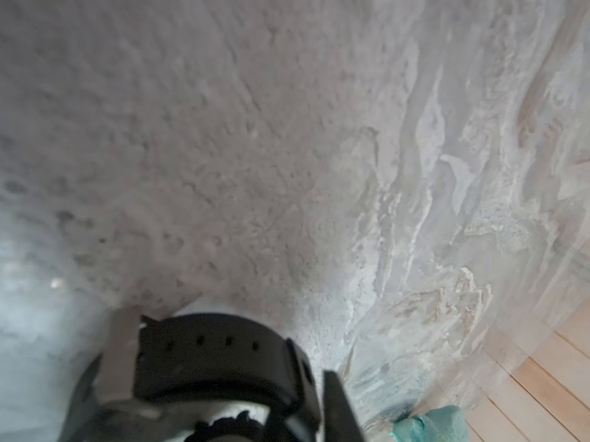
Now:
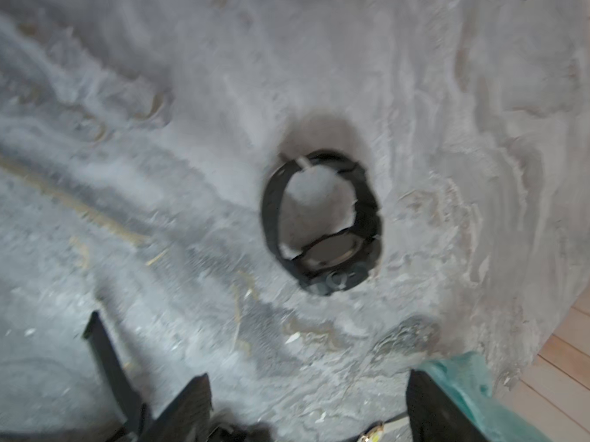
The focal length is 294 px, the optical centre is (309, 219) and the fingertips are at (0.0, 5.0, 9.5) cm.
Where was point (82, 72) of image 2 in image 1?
out of view
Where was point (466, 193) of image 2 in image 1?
[482, 276]
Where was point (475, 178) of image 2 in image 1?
[498, 257]
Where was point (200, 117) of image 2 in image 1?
out of view
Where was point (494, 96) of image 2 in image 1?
[561, 147]
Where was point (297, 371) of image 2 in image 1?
out of view
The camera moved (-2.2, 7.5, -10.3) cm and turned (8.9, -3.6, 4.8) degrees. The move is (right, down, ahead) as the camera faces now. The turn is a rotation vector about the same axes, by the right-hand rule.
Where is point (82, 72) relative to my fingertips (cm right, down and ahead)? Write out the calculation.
In image 1: out of view, so can't triangulate
Depth by eye ≈ 11.9 cm
Right of the camera ≈ -9.2 cm
Down from the camera ≈ -5.6 cm
Offset = (right, down, depth) - fingertips = (-9.2, -5.6, 11.9) - (0.0, 5.0, 9.5) = (-9.2, -10.6, 2.4) cm
Would closing now pinch that exact spot? no
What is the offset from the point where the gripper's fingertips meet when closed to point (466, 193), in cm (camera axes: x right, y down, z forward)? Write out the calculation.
In image 1: (482, 276)
Lens distortion: small
Corrected for the turn = (482, 276) rotated by (-8.9, 3.6, -4.8) degrees = (522, 312)
Parallax in y = 312 - 193 = 119 px
Pixels from centre = 312 - 219 = 93 px
Depth = (focal length · move down - pixels from centre · move ahead) / parallax = (294 · 7.5 - 93 · (-10.3)) / 119 = (2205 - (-957.9)) / 119 = 3162.9 / 119 = 26.6 cm
Right of the camera ≈ 14.2 cm
Down from the camera ≈ -2.2 cm
Offset = (right, down, depth) - fingertips = (14.2, -2.2, 26.6) - (0.0, 5.0, 9.5) = (14.2, -7.2, 17.1) cm
Would closing now pinch that exact spot? no
